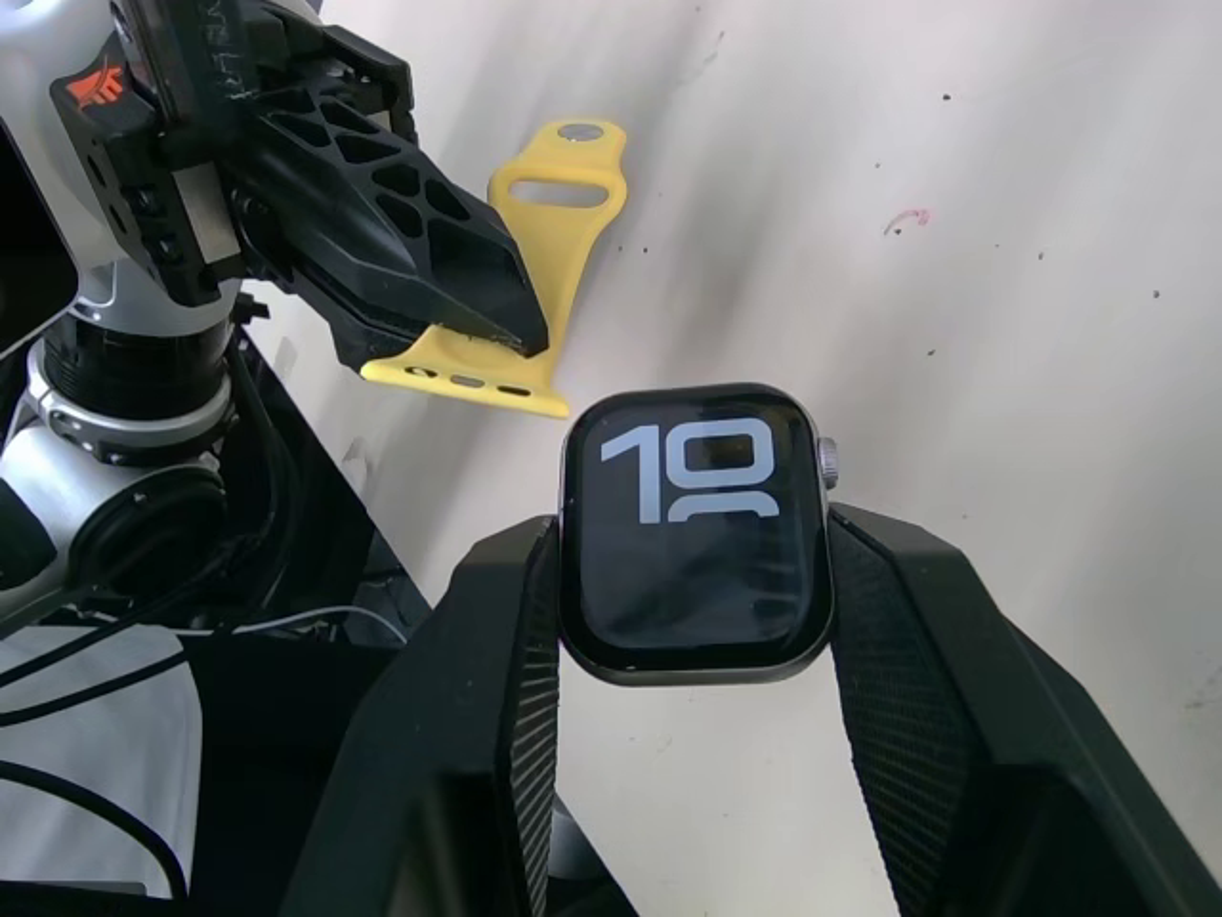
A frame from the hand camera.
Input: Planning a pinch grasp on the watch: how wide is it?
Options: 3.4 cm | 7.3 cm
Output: 3.4 cm
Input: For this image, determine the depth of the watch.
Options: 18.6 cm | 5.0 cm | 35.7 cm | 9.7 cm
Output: 9.7 cm
